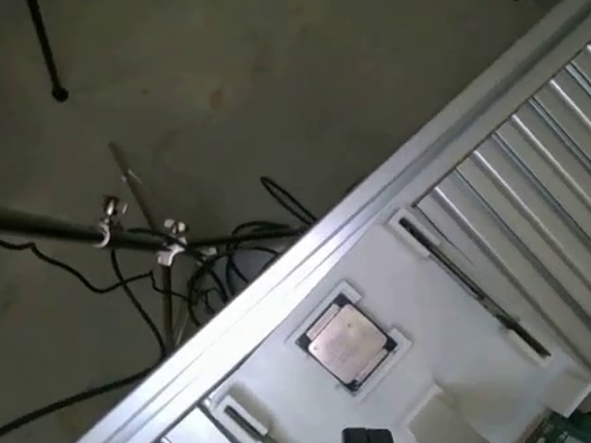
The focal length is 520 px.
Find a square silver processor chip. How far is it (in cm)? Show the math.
Location: (349, 344)
Endpoints: (319, 317), (375, 368)
Span in the image = sqrt((375 - 319)^2 + (368 - 317)^2) = 76 px
True span ≈ 5.0 cm
Distance from the camera = focal length * true span / span in the image = 520 * 5.0 / 76 = 34.2 cm
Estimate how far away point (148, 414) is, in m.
0.352
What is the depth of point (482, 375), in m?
0.356
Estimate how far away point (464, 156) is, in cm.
37.2
